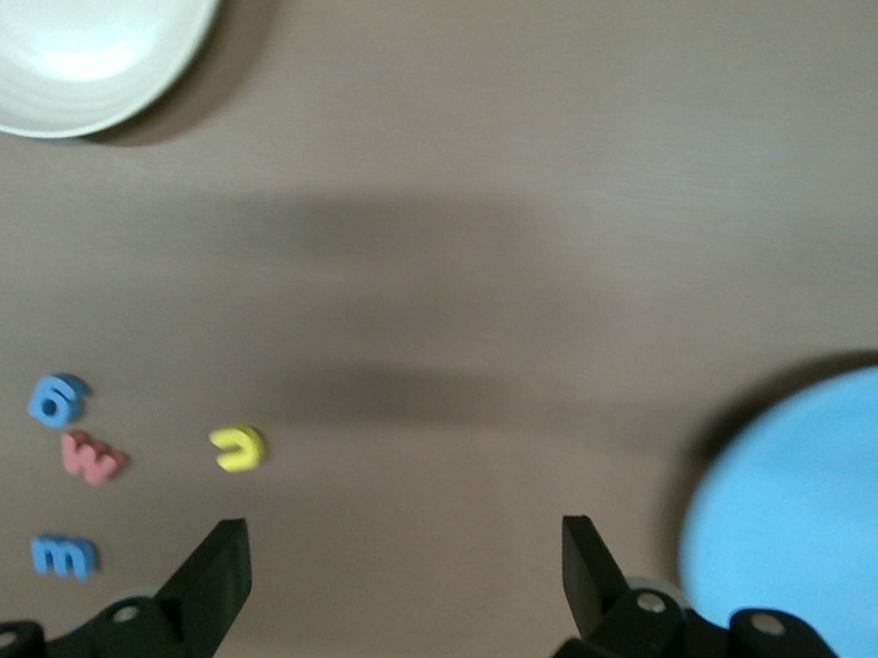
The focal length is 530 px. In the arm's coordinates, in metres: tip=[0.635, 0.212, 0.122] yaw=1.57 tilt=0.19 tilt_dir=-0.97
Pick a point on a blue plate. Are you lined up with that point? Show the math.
Blue plate: at (788, 506)
Going straight down, the gripper lands at: (455, 393)
Offset right in the picture ≈ 0.171 m
Offset up in the picture ≈ -0.054 m
Picture right, in the arm's axes = (cos(yaw), sin(yaw)) = (cos(1.57), sin(1.57)) = (0.001, 1.000)
Picture up, in the arm's axes = (-sin(yaw), cos(yaw)) = (-1.000, 0.001)
Move = offset right · picture right + offset up · picture up = 0.171 · (0.001, 1.000) + (-0.054) · (-1.000, 0.001) = (0.054, 0.171) m
New position = tip + move = (0.635, 0.212) + (0.054, 0.171) = (0.689, 0.383) m
Distance to move = √(0.054² + 0.171²) = 0.179 m
Lined up (within 0.02 m)? 0.179 ≥ 0.02, so no
